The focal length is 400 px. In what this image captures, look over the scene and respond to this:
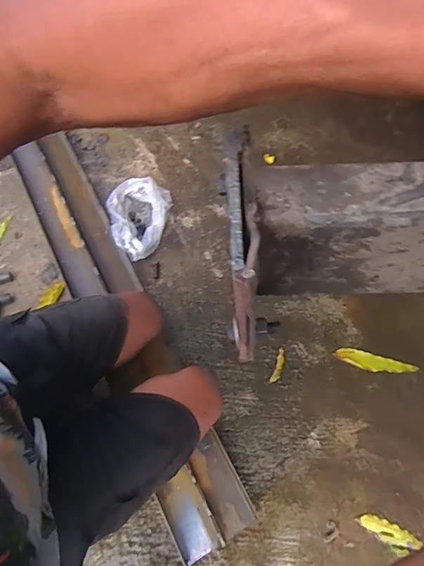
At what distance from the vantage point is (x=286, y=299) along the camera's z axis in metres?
0.978

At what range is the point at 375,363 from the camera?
3.063 ft

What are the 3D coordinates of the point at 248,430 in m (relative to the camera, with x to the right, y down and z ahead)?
(0.075, 0.305, 0.835)

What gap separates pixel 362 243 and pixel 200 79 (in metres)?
0.144

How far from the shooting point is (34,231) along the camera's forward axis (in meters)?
0.974

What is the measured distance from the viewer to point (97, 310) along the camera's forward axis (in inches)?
27.01

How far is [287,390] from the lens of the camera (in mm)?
883

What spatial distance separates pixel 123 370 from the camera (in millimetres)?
873

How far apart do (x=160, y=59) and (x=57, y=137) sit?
37.44 inches

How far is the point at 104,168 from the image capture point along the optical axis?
107.5 centimetres

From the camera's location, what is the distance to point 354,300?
99.8cm

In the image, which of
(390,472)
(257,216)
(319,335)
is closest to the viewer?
(257,216)

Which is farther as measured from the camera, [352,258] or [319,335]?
[319,335]

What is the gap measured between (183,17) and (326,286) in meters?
0.207

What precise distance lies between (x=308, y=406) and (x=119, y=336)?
444 mm

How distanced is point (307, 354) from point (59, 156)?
2.543ft

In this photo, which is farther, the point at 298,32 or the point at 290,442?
the point at 290,442

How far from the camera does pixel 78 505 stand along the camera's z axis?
0.519 metres

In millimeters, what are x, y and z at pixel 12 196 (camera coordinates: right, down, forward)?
(-496, -214, 1000)

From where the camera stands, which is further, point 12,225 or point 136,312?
point 12,225

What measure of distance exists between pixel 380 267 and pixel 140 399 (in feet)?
1.510

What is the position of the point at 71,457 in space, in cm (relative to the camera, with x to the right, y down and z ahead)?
(-19.4, 24.2, 55.8)

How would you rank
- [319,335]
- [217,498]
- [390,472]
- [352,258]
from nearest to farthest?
[352,258] → [217,498] → [390,472] → [319,335]
